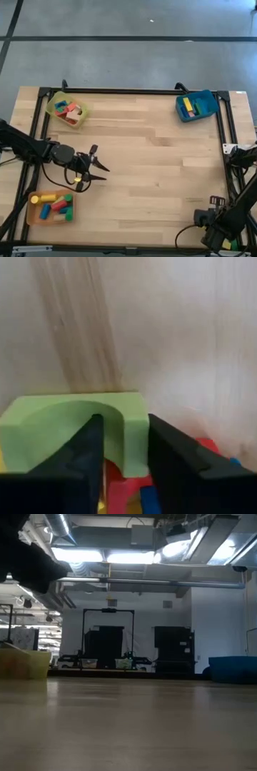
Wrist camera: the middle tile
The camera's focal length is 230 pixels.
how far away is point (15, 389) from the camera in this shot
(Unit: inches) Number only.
4.2

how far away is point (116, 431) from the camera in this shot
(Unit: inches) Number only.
3.8

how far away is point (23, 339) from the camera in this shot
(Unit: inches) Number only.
3.8

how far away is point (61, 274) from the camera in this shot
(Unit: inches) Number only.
3.4

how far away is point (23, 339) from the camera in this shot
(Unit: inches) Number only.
3.8

